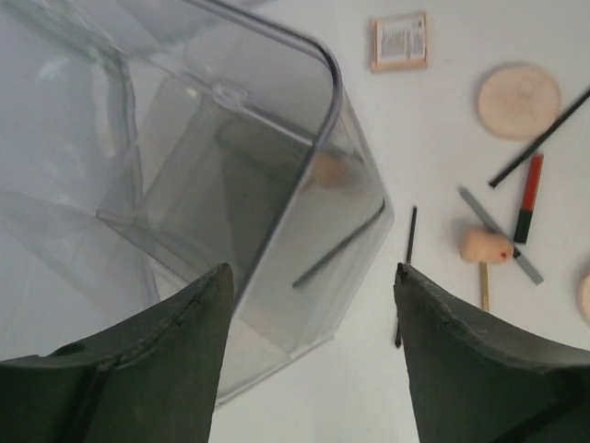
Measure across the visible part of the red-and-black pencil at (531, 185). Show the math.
Real span ~ 10.3 cm
Edges: (519, 243), (538, 154)
Span in the image = sqrt((538 - 519)**2 + (243 - 154)**2) = 91 px
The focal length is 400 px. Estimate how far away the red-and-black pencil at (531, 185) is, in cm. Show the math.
Distance = focal length * real span / span in the image = 400 * 10.3 / 91 = 45.3 cm
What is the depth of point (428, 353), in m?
0.104
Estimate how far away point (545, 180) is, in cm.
44.1
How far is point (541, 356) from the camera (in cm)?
6.2
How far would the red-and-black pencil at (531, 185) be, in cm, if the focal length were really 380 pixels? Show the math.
Distance = focal length * real span / span in the image = 380 * 10.3 / 91 = 43.0 cm
